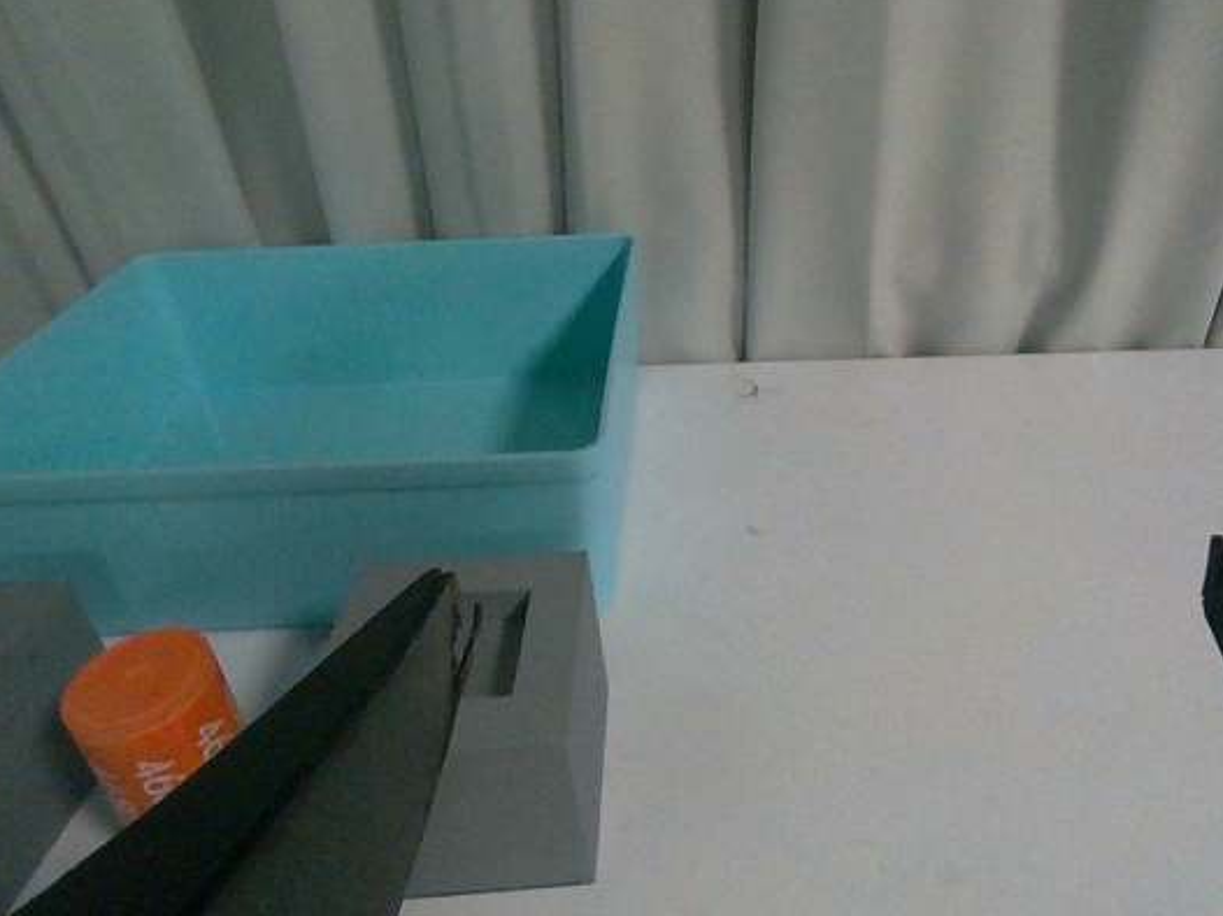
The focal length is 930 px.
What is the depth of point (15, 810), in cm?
32.7
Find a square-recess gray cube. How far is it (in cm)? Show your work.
Position in the image: (36, 635)
Endpoints: (39, 582), (39, 863)
Apparent size = 863 − 582 = 281 px
Physical size ≈ 10.3 cm
Distance = focal length × physical size / apparent size = 930 × 10.3 / 281 = 34.1 cm
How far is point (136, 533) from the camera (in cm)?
39.4
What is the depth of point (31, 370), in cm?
47.3
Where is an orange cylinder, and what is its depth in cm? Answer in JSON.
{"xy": [149, 707], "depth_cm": 30.0}
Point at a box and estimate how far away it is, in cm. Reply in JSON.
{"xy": [247, 426], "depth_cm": 58.5}
